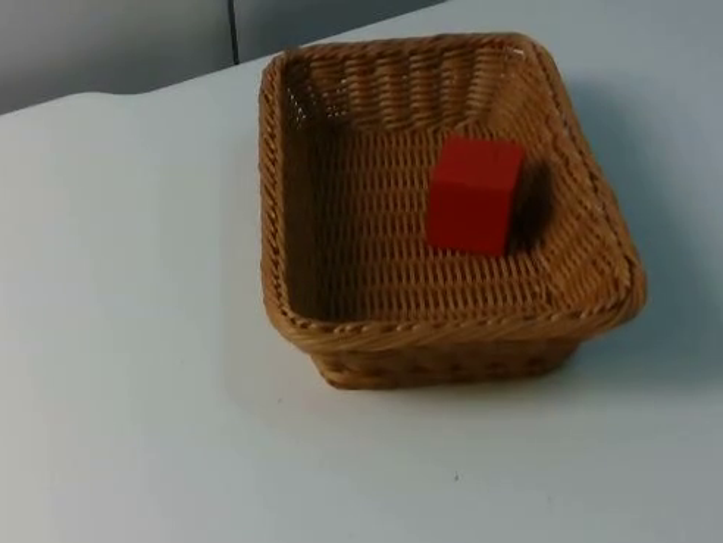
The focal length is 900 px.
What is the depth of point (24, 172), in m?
0.695
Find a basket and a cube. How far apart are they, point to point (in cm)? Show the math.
Basket: pixel (269, 205), depth ≈ 54.2 cm
Cube: pixel (476, 193), depth ≈ 55.5 cm
Offset across the image ≈ 12.8 cm
Depth offset = 55.5 - 54.2 = 1.3 cm
Straight-line distance = √(offset across the image² + depth offset²) = √(12.8² + 1.3²) = 12.9 cm
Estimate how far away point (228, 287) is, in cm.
59.4
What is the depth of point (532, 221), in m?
0.594
